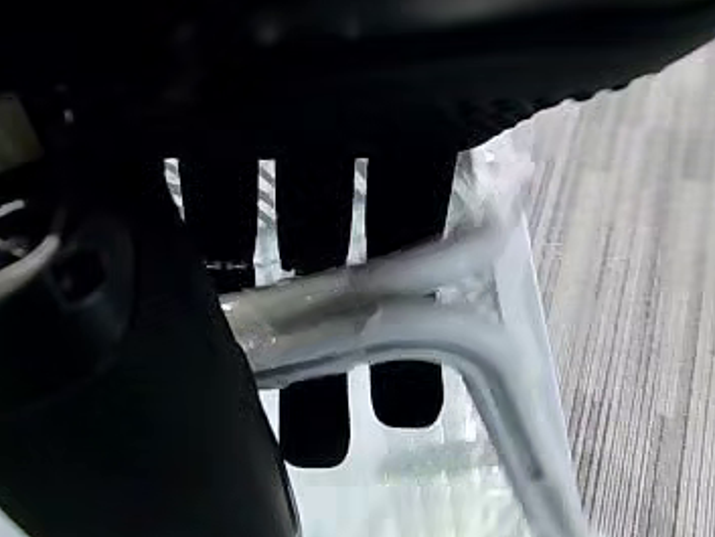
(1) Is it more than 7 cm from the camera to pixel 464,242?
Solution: Yes.
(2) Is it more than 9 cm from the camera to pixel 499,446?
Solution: Yes.
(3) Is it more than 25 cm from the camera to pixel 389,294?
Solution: No.
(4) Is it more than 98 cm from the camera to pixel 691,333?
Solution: No.
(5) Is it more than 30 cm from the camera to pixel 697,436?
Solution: Yes.
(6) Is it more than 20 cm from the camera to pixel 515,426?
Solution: No.
